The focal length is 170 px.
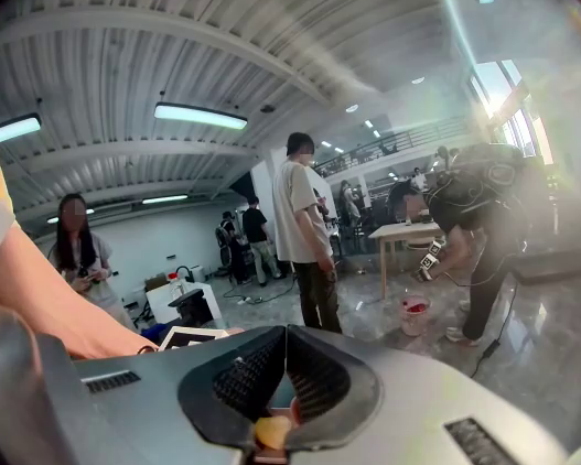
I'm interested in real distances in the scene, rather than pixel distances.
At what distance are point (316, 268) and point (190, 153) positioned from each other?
9.890 feet

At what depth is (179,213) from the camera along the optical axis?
4456mm

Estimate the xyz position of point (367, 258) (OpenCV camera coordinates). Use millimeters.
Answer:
(1259, 413, 2563)

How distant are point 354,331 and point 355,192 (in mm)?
2632

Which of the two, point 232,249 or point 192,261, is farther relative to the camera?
point 192,261

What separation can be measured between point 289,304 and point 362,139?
10.427ft

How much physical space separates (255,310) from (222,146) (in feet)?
10.112

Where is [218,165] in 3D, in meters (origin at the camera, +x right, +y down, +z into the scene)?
(-1.791, -1.699, 3.874)

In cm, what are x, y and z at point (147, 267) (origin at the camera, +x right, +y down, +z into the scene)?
(-403.1, 93.0, 374.8)

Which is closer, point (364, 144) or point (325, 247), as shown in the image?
point (325, 247)

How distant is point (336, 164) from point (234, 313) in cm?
334.9

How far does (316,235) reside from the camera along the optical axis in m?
0.946

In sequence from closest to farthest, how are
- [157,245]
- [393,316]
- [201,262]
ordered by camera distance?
[393,316] → [157,245] → [201,262]

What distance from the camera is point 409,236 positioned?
1.419 m

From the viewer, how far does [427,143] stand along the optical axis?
7.404 ft

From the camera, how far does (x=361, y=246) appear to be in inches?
116.94

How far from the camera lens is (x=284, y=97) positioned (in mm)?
2200

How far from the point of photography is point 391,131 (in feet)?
8.229

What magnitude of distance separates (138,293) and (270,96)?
5172mm

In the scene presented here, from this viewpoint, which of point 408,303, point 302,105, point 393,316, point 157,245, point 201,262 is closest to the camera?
point 408,303

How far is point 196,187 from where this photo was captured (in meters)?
4.304

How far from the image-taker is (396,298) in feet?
5.387

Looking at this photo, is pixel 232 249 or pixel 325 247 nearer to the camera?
pixel 325 247
